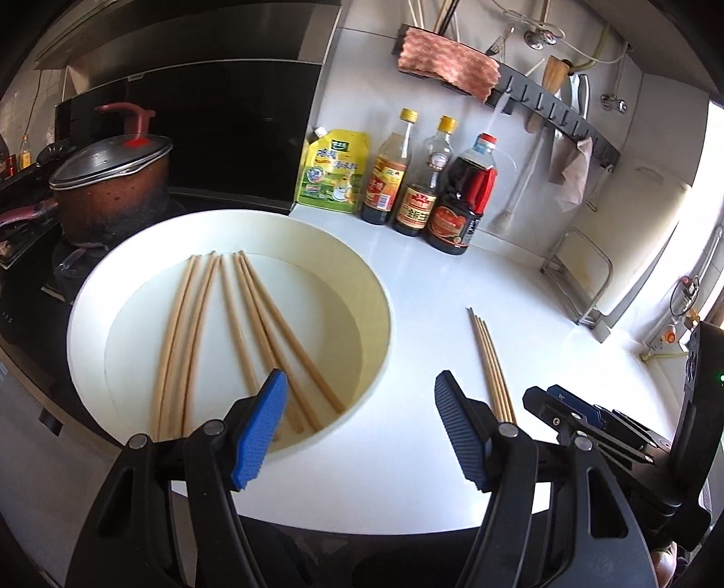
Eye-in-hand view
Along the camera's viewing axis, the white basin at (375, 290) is 263 millimeters out.
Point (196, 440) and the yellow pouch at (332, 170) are 557 millimeters apart.
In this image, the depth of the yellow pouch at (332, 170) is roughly 523 millimeters.
